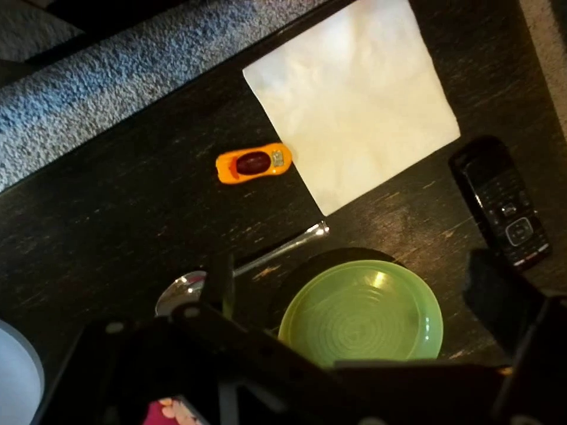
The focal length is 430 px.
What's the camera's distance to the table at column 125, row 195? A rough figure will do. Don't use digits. Forty-two centimetres.
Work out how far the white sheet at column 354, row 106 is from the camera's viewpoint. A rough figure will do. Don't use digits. Forty-three centimetres.
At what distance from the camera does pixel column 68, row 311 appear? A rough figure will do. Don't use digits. Forty-four centimetres.
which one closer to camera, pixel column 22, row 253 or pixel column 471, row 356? Pixel column 22, row 253.
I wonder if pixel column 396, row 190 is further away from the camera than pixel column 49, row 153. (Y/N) N.
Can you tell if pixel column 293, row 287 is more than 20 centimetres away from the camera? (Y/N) Y.
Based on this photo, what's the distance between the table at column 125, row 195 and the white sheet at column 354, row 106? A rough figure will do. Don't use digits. Twenty-four centimetres.
